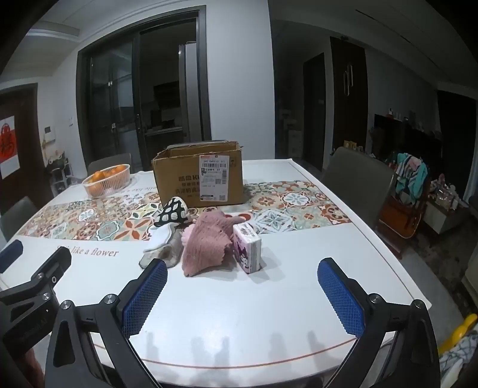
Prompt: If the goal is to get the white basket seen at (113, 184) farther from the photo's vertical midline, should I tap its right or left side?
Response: right

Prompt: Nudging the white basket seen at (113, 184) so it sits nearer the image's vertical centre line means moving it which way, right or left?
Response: right

